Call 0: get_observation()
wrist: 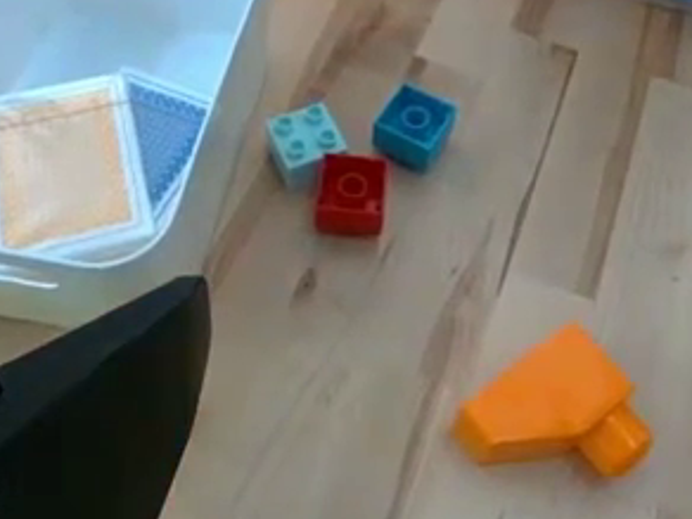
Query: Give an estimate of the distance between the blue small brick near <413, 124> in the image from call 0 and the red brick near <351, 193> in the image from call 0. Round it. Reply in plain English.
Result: I get 0.05 meters.
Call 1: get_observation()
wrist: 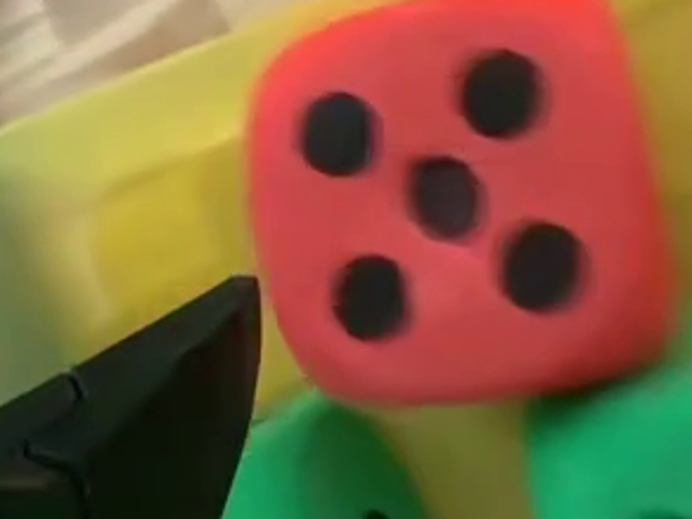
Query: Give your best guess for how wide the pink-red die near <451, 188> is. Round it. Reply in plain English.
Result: Something like 0.08 meters.
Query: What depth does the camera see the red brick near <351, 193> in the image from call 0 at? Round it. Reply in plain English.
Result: 0.37 meters from the camera.
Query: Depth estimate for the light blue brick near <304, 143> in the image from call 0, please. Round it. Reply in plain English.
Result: About 0.37 meters from the camera.
